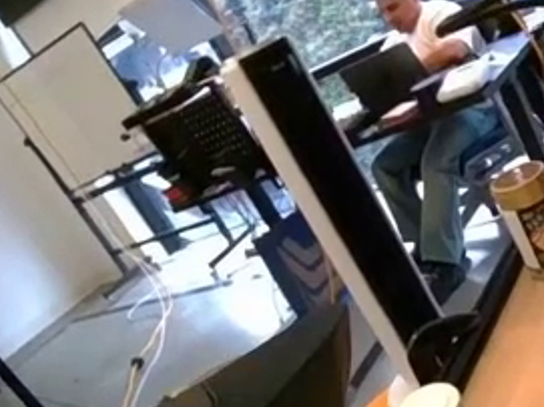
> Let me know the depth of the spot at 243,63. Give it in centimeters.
133.6 cm.
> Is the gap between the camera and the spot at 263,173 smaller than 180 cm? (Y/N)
N.
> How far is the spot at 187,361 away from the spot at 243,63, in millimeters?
2380 mm.
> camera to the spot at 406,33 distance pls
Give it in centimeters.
275.4 cm.
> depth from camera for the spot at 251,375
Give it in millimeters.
79 mm.
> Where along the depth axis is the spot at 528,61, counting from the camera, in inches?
85.6 in.
